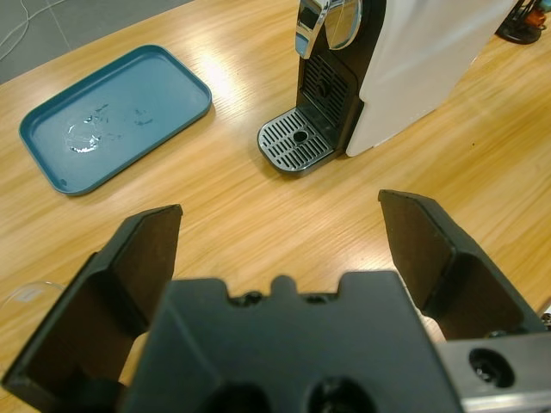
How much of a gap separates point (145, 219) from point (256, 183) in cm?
24.4

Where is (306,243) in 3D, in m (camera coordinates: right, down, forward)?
(0.030, 0.025, 0.301)

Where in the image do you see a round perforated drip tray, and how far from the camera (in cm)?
[294,142], 32.2 cm

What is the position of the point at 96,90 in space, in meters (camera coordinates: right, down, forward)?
(-0.272, -0.195, 0.373)

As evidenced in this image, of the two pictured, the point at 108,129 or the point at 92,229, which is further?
the point at 108,129

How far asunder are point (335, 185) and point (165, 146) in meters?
0.233

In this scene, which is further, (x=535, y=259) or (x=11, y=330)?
(x=535, y=259)

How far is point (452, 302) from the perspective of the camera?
0.079 metres

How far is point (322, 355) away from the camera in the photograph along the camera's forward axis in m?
0.044

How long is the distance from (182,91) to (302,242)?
0.284 meters

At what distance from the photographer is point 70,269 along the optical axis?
28.6cm

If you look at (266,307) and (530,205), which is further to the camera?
(530,205)

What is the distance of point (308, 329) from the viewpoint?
1.88 inches

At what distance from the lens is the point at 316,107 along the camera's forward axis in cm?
30.0

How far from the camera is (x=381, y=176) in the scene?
0.335 m

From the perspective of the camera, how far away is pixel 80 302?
0.212 feet

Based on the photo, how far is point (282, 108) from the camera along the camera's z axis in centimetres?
37.1

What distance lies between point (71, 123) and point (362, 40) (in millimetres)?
386
